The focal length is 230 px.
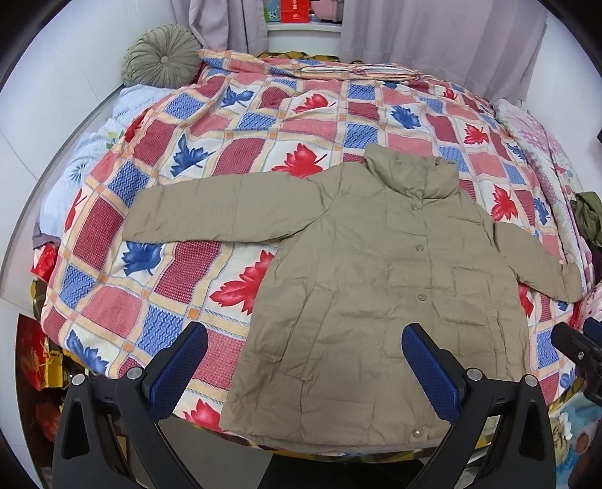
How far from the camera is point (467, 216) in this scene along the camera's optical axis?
43.3 centimetres

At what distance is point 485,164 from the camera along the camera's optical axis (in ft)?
1.71

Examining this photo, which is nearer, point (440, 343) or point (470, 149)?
point (440, 343)

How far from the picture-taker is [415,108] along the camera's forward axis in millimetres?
599

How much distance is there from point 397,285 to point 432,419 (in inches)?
9.26

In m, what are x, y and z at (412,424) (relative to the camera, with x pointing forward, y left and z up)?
(0.245, -0.158, -0.243)

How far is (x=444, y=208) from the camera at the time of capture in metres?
0.45

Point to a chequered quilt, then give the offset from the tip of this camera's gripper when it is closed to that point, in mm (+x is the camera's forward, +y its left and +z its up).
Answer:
[240,158], offset (379, 149, 272)

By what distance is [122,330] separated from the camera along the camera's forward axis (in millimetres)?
349

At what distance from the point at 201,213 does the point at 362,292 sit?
339 millimetres

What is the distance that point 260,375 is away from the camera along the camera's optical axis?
296mm

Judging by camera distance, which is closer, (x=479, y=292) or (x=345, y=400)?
(x=345, y=400)

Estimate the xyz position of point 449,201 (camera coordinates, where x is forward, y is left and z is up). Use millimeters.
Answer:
(448, -336, 130)

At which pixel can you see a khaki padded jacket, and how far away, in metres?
[376,285], 0.370 metres

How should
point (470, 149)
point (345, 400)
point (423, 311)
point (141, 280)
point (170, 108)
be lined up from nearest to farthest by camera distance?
1. point (345, 400)
2. point (423, 311)
3. point (141, 280)
4. point (170, 108)
5. point (470, 149)

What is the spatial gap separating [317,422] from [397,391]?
0.408ft

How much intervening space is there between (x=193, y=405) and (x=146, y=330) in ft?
0.57

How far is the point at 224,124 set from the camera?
555mm

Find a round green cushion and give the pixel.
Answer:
[162,56]

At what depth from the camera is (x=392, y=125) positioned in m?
0.57
